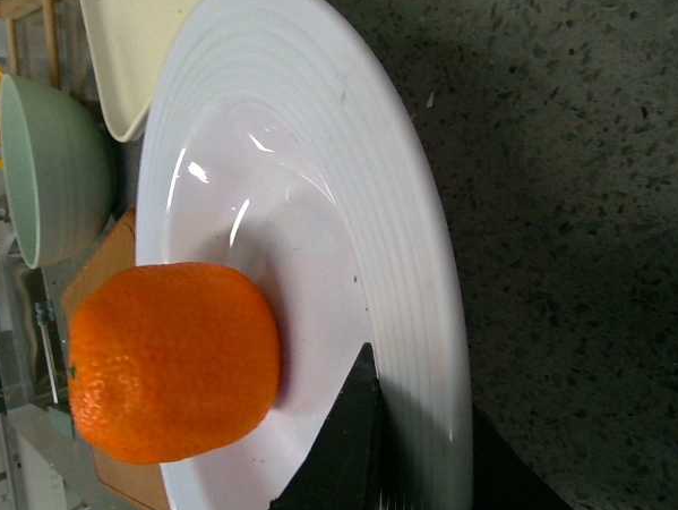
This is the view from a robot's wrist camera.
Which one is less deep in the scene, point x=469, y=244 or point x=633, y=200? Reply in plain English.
Depth-wise, of point x=469, y=244 and point x=633, y=200, the nearer is point x=633, y=200.

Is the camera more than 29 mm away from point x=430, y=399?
yes

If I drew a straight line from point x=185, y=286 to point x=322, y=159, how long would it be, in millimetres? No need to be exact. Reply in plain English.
From point x=185, y=286 to point x=322, y=159 it is 86 mm.

